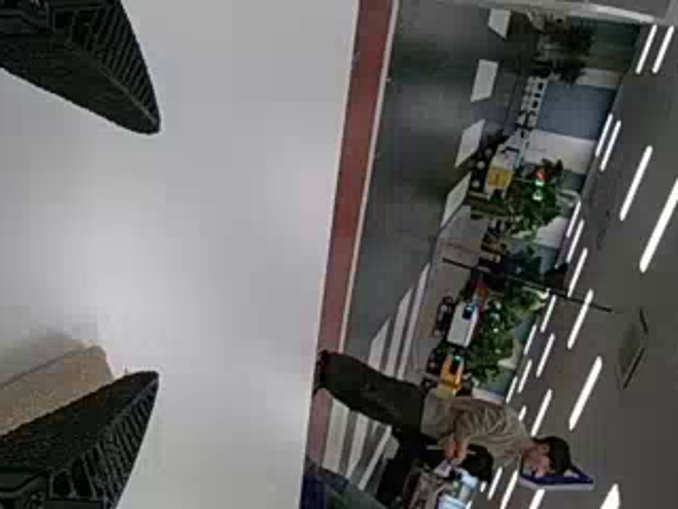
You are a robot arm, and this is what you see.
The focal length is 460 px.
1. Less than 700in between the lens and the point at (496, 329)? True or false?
true
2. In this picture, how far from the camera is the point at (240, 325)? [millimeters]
511
